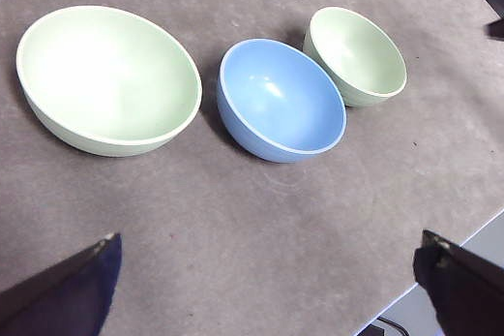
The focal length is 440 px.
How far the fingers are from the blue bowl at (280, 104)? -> About 14.3 inches from the blue bowl at (280, 104).
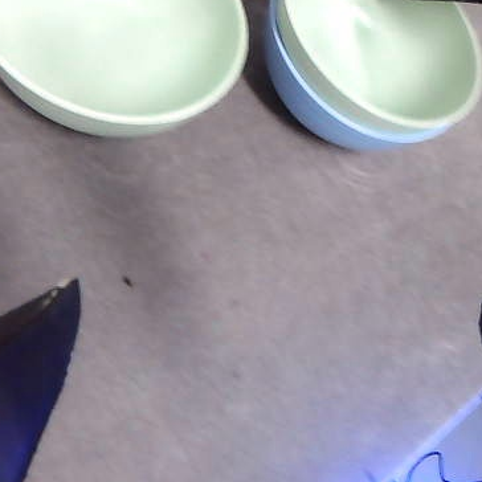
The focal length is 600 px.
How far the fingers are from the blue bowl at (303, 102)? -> About 9.4 inches from the blue bowl at (303, 102).
